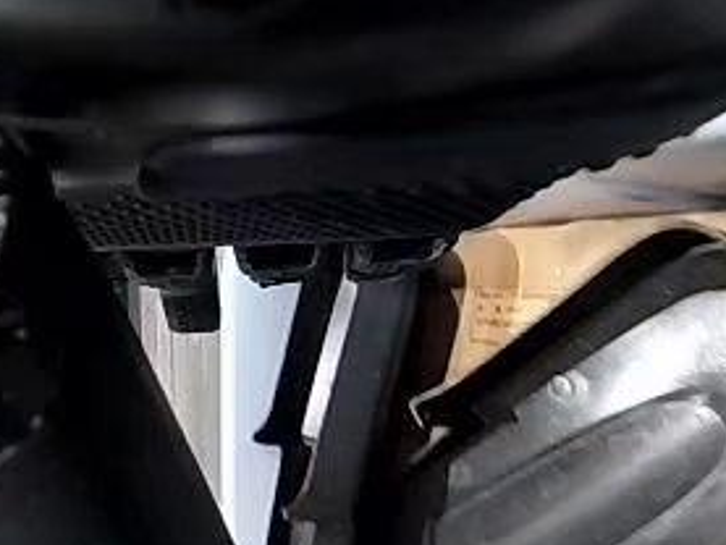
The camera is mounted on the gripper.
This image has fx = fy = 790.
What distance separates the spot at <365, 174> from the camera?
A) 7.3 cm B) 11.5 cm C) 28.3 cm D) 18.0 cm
A)
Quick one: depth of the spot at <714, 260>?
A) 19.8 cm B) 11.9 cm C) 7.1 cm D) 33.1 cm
D)
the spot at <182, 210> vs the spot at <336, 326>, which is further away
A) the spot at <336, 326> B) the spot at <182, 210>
A)
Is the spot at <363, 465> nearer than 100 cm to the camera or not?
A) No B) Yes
B)
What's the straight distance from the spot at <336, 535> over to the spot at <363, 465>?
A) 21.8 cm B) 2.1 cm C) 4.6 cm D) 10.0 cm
C)
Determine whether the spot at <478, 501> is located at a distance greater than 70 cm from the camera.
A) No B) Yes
A)
